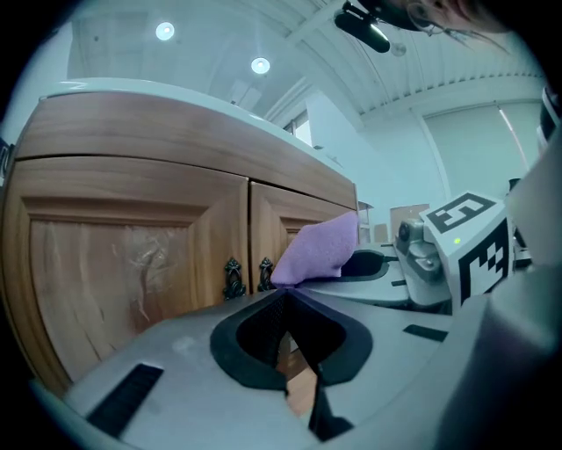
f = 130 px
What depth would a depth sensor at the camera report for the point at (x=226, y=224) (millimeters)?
109
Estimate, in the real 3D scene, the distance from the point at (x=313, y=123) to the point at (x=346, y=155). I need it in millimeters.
1524
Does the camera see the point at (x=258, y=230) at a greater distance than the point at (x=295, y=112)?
no
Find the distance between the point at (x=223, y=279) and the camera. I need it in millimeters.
102
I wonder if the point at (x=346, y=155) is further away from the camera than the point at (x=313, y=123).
no
